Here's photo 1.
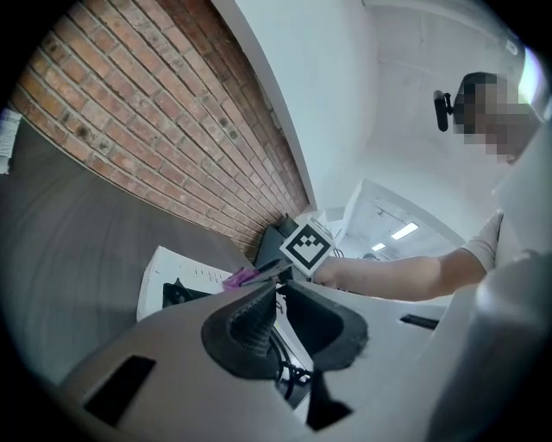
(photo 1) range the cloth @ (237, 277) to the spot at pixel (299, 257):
14.2 cm
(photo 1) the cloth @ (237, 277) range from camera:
24.8 cm
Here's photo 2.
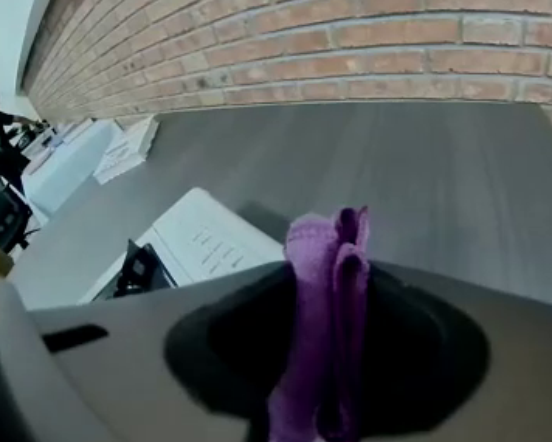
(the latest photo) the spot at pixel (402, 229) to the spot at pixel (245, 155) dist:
33.3 cm
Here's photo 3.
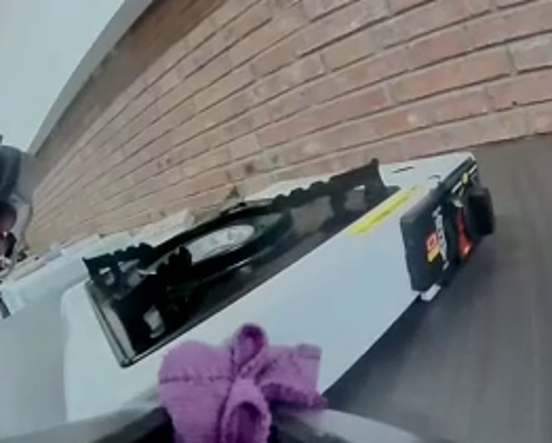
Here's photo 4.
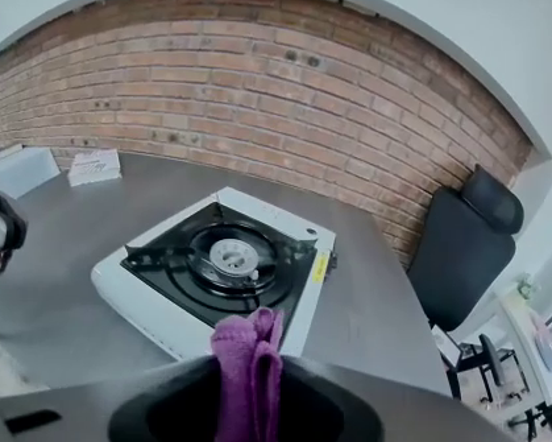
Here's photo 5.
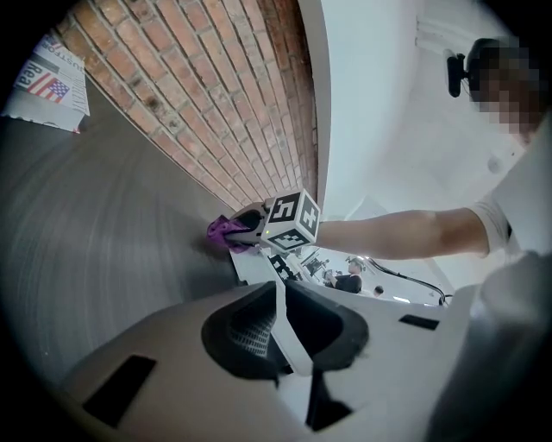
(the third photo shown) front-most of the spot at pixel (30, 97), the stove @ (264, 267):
the stove @ (264, 267)
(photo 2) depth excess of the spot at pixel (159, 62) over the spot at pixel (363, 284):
54.7 cm
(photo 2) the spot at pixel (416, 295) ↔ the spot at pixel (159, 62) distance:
89.4 cm
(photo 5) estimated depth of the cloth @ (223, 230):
26.9 cm
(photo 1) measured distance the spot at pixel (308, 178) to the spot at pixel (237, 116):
62.6 cm
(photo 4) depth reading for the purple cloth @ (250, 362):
8.0 cm
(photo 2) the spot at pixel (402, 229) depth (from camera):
26.2 cm
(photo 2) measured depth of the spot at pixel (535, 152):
21.2 cm
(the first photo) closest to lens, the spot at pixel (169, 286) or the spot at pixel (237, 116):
the spot at pixel (169, 286)
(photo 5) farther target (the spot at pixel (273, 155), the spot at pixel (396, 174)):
the spot at pixel (396, 174)
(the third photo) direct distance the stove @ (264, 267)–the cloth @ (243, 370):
8.1 cm
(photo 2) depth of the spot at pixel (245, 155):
46.9 cm
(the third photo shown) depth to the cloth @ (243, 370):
9.9 cm
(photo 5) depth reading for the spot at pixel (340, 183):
119.0 cm
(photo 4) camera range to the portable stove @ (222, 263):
25.4 cm
